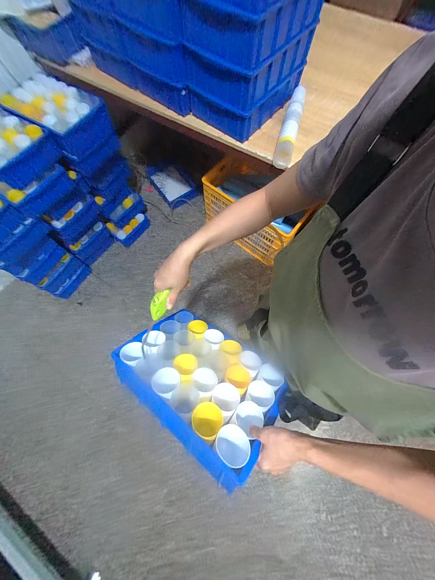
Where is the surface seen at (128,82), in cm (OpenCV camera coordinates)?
(-35.0, -81.9, 77.1)

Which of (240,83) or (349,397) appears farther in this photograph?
(240,83)

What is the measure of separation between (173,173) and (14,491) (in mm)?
2084

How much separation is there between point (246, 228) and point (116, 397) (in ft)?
4.05

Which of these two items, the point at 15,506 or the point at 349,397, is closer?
the point at 349,397

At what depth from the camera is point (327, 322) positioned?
0.22 meters

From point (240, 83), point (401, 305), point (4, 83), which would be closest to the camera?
point (401, 305)

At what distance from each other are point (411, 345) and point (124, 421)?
4.426ft

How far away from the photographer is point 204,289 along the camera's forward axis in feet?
4.46

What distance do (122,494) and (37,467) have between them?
1.496ft

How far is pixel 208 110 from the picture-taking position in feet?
2.33

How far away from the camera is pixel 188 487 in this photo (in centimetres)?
101.2

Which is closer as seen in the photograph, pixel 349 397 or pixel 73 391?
pixel 349 397

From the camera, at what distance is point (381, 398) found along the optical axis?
18.5 centimetres

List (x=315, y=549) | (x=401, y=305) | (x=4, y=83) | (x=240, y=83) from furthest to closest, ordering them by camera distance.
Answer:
(x=315, y=549) > (x=4, y=83) > (x=240, y=83) > (x=401, y=305)

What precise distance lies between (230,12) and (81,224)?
42.77 inches

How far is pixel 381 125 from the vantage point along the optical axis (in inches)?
7.23

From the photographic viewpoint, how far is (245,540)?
37.26 inches

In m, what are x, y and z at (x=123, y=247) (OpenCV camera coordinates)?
(-0.679, -0.306, 1.408)

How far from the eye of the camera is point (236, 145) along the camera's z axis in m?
0.77

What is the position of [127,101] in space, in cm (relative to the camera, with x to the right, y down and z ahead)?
(-36.2, -75.8, 78.7)

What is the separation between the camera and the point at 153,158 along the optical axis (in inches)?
57.54

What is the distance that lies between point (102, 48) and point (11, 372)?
1.59m
